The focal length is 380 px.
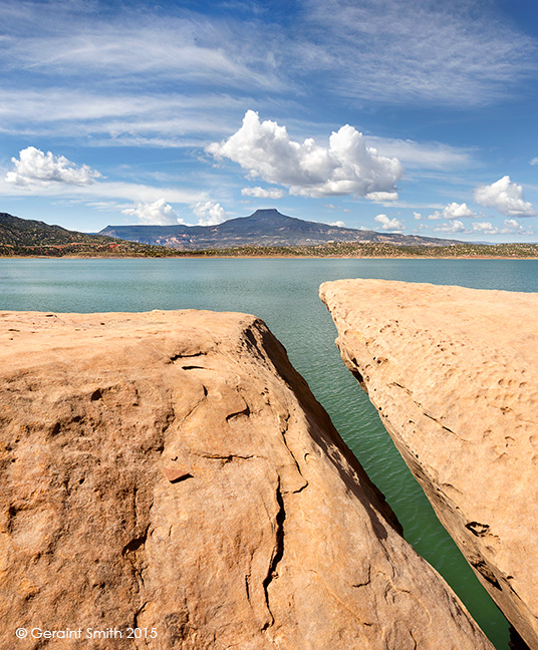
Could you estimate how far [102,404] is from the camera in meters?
4.91

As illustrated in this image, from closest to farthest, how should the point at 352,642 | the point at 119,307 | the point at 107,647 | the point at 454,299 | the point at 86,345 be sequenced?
the point at 107,647, the point at 352,642, the point at 86,345, the point at 454,299, the point at 119,307

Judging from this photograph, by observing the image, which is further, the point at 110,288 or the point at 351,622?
the point at 110,288

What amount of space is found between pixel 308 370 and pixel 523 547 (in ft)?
45.9

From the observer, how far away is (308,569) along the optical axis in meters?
4.37

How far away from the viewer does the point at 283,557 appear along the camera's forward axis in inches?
177

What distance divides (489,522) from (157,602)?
5.78 meters

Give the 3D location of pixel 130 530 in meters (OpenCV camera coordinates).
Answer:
(-1.51, 2.24, 4.11)

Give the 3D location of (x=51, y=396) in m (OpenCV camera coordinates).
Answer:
(-2.67, 0.88, 4.62)

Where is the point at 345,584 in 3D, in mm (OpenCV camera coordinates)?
(875, 2957, 4285)

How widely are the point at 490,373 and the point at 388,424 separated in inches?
121

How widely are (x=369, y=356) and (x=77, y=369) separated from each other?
8.24 meters

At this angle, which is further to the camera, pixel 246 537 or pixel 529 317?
pixel 529 317

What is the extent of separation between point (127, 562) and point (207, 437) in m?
1.69

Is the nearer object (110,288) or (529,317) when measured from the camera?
(529,317)

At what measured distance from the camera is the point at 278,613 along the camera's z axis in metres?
4.07

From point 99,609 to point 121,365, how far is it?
3.01 meters

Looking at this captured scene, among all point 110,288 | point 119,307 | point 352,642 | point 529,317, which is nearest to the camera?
point 352,642

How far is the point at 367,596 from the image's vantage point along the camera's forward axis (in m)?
4.31

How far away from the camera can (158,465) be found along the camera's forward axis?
4.71 meters

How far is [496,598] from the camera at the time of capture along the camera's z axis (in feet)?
24.3

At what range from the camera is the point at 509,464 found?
22.7ft

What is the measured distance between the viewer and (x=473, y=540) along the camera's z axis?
282 inches
